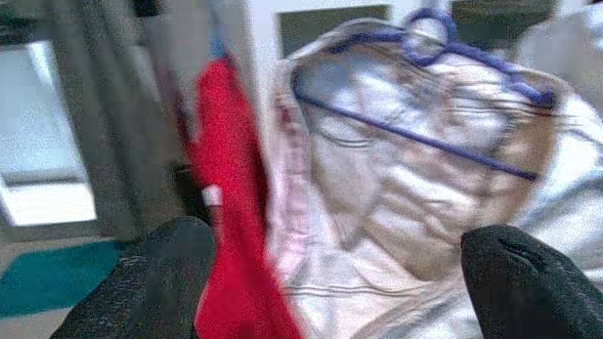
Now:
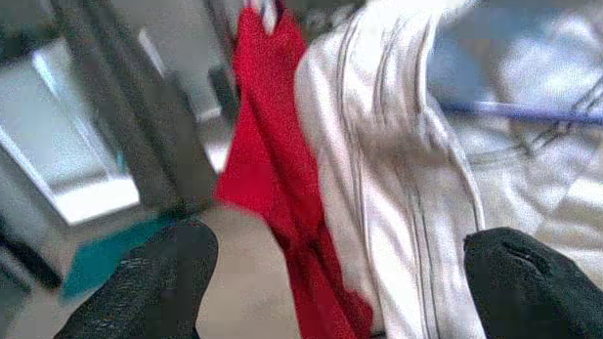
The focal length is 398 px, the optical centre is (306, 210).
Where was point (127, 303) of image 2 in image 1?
on the gripper
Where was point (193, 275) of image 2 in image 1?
on the gripper
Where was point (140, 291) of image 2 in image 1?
on the gripper
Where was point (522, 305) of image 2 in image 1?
on the gripper
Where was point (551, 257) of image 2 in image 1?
on the gripper
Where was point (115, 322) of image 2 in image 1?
on the gripper
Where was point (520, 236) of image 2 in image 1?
on the gripper
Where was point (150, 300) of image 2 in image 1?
on the gripper
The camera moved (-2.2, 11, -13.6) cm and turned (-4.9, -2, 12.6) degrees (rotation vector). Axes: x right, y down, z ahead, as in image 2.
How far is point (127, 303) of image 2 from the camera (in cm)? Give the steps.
Match in image 1: it moves with the camera, so can't triangulate
Estimated depth ≈ 6.5 cm
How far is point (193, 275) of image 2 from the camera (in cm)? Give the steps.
Match in image 1: it moves with the camera, so can't triangulate
Estimated depth ≈ 8.7 cm
